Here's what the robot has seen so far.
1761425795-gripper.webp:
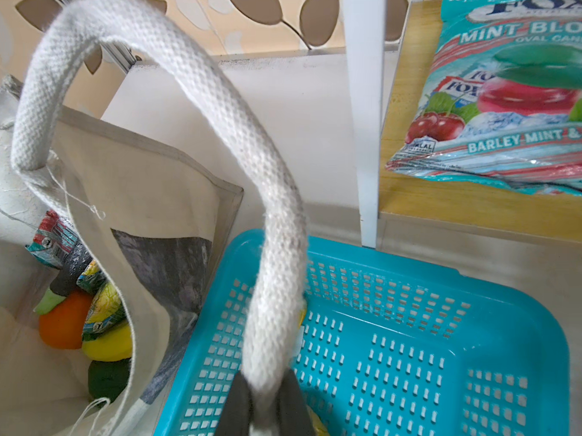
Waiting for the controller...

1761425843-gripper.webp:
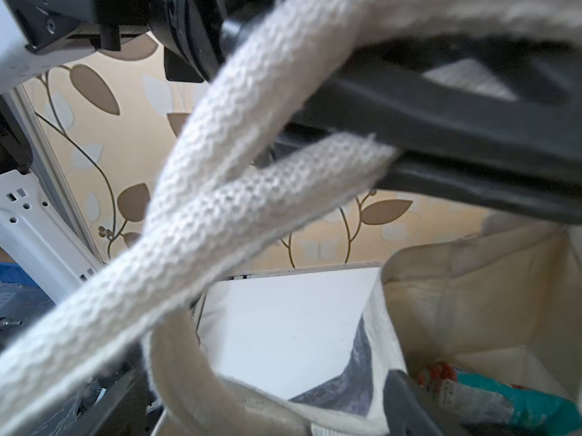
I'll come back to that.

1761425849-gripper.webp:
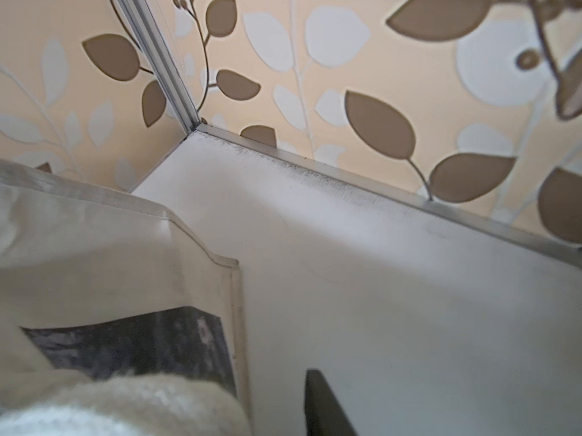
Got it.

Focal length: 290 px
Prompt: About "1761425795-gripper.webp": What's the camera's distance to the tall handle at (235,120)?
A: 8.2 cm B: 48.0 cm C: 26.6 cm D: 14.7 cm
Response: A: 8.2 cm

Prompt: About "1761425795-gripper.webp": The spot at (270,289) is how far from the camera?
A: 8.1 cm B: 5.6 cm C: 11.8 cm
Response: A: 8.1 cm

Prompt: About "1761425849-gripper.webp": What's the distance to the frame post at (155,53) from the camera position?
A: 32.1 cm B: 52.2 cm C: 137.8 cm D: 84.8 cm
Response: B: 52.2 cm

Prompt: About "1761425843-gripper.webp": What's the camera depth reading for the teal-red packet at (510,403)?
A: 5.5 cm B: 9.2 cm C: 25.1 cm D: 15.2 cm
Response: C: 25.1 cm

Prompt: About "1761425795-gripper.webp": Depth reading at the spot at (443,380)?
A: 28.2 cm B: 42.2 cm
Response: A: 28.2 cm

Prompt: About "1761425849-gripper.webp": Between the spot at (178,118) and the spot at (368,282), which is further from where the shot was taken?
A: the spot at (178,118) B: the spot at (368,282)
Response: A: the spot at (178,118)

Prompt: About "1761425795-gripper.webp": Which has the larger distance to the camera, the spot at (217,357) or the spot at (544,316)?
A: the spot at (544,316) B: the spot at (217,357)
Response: B: the spot at (217,357)

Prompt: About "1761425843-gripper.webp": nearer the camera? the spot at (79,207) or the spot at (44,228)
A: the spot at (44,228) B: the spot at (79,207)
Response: A: the spot at (44,228)

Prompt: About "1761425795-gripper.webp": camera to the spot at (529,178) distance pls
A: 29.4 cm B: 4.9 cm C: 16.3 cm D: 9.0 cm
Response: C: 16.3 cm

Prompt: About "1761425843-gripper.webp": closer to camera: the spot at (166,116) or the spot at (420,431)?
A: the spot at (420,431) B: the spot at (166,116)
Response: A: the spot at (420,431)

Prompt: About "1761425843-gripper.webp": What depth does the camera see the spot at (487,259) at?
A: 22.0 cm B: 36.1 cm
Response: A: 22.0 cm

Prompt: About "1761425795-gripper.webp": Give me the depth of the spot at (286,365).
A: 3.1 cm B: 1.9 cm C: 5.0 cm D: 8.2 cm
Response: D: 8.2 cm

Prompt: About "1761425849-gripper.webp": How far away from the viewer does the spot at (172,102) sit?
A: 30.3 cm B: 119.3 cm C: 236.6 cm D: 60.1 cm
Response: D: 60.1 cm

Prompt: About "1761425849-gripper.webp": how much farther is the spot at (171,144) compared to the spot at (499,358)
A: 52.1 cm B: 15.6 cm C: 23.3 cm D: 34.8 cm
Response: D: 34.8 cm

